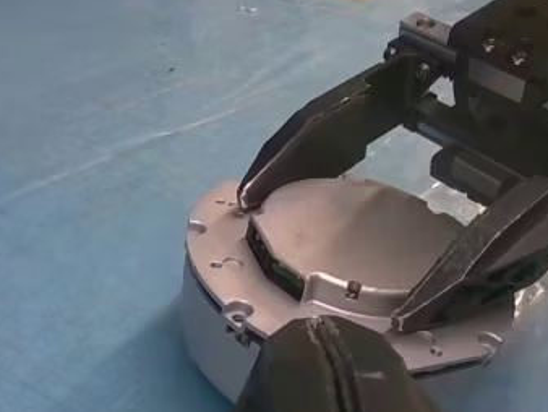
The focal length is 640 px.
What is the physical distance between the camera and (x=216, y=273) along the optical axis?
0.528 ft

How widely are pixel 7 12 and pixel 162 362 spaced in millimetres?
330

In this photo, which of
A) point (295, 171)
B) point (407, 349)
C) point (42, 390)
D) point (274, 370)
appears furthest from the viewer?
point (295, 171)

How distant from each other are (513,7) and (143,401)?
0.159 metres

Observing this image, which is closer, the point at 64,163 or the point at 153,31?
the point at 64,163

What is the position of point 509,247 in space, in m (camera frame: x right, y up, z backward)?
(0.055, -0.010, -0.150)

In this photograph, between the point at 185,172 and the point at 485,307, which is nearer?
the point at 485,307

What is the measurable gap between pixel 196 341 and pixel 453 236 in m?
0.076

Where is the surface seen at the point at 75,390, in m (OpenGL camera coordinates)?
(-0.056, -0.052, -0.172)

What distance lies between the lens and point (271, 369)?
7.6 centimetres

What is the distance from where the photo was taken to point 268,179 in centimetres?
18.3

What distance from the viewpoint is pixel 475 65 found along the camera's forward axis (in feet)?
0.622

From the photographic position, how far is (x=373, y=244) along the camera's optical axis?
169 millimetres

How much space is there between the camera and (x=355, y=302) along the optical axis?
5.97 inches

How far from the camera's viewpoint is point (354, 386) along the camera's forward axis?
0.236ft

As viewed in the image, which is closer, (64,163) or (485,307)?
(485,307)

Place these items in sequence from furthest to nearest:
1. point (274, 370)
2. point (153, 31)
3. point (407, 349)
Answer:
point (153, 31) → point (407, 349) → point (274, 370)

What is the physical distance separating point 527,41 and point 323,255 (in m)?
0.087

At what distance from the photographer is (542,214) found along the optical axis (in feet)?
0.521

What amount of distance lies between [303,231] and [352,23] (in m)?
0.411

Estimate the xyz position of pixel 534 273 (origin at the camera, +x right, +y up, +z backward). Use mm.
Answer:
(63, -17, -156)

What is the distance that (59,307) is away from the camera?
19.9 cm
